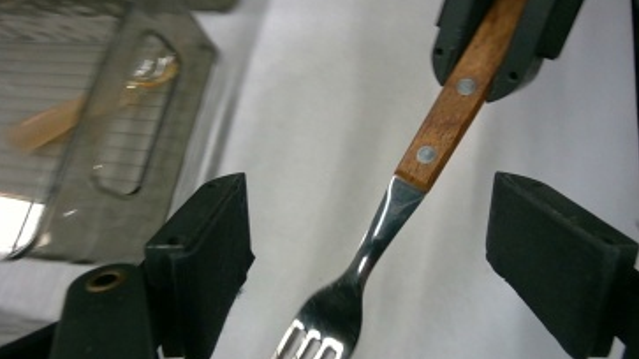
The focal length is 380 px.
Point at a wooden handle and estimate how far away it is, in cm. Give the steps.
Pixel: (455, 108)
Endpoints: (461, 58), (493, 77)
Span in the image = sqrt((493 - 461)**2 + (77 - 58)**2) = 37 px
Physical span ~ 1.2 cm
Depth = focal length * physical span / span in the image = 380 * 1.2 / 37 = 12.3 cm
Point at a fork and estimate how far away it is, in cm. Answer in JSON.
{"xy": [315, 347], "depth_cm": 11.4}
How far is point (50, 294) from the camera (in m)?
0.217
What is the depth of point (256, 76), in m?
0.242
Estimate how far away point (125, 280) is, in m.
0.064
